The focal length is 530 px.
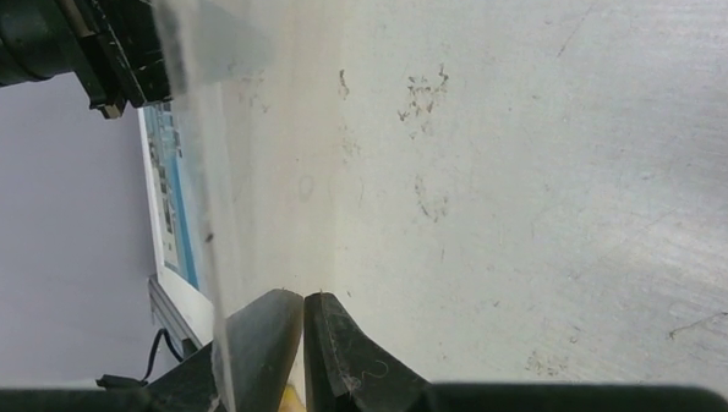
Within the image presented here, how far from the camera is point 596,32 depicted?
0.598 ft

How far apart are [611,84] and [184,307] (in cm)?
62.5

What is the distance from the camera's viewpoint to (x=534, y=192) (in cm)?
21.1

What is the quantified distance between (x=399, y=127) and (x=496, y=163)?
6.2 centimetres

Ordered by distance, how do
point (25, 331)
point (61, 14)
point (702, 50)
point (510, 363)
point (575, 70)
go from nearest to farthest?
point (702, 50) → point (575, 70) → point (510, 363) → point (61, 14) → point (25, 331)

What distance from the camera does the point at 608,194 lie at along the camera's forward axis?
0.187m

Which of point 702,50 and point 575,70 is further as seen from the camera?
point 575,70

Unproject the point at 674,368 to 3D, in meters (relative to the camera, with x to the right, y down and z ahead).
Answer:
(0.098, 0.052, 0.177)

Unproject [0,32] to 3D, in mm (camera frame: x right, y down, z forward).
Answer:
(-195, -94, 268)

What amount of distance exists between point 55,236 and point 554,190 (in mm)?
749

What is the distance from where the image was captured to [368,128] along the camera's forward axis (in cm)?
29.0

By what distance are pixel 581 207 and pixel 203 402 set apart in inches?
6.45

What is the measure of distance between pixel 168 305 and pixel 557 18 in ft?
2.349

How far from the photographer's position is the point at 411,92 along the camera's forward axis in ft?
0.848

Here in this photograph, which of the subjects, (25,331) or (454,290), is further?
(25,331)

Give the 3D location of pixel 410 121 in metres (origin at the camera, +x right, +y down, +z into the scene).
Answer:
(0.021, -0.040, 0.262)

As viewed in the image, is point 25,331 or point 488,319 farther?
point 25,331

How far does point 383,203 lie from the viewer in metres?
0.291

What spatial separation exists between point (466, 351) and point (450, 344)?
0.011m

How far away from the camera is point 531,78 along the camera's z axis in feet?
0.671

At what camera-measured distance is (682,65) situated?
164 millimetres

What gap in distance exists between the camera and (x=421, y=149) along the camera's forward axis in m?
0.260

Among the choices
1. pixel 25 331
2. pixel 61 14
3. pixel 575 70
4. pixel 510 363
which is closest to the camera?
pixel 575 70
